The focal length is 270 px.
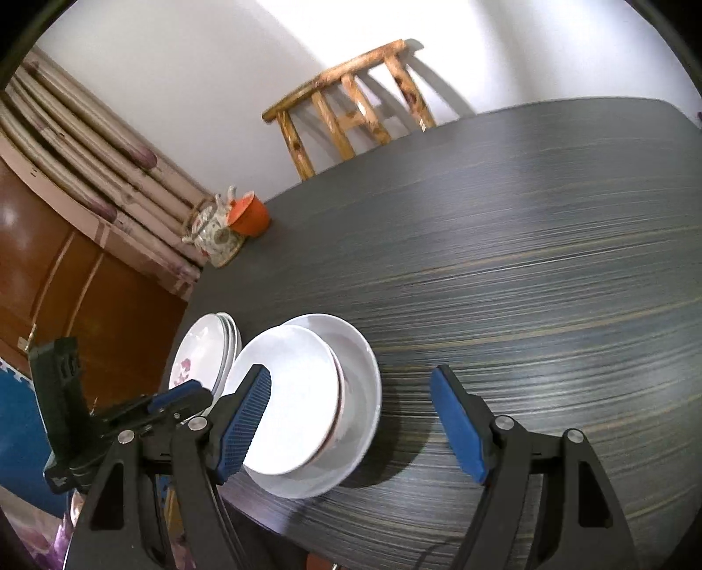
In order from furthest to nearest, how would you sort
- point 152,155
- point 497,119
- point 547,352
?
point 152,155
point 497,119
point 547,352

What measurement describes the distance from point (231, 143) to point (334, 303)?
70.5 centimetres

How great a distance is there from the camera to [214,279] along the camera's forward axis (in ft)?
1.80

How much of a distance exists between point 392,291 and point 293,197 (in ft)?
1.17

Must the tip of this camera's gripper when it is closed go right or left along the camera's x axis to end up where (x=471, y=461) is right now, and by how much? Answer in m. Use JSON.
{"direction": "right", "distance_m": 0.037}

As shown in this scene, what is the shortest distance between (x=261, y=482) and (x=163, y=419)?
8.9 cm

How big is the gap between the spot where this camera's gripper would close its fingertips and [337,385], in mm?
37

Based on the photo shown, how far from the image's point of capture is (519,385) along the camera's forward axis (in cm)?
15.8

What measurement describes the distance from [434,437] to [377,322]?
12.1 centimetres

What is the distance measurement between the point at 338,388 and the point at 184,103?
88.6 cm

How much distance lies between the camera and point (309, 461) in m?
0.14

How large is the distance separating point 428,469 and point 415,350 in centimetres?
9.9

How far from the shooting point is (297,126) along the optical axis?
0.59 m

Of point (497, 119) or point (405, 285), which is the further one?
point (497, 119)

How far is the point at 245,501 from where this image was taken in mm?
226

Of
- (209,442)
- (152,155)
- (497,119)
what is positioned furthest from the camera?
(152,155)

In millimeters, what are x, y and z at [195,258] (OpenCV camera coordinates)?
(-574, -149, 886)

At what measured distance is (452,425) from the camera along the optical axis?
8.7 centimetres

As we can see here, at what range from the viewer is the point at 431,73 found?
1.349 feet

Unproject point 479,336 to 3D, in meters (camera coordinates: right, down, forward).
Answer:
(0.103, 0.030, 0.194)

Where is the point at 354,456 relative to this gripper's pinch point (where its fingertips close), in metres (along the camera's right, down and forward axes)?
(0.002, 0.059, 0.015)

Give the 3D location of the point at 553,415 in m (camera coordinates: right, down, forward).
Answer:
(0.139, 0.080, 0.132)

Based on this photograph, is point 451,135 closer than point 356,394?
No

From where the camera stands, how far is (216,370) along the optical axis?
33.7 cm

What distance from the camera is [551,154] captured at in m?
0.22

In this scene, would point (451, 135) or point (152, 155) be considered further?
point (152, 155)

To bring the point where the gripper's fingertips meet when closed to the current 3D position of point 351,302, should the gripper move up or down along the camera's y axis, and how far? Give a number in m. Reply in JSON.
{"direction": "up", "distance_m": 0.031}
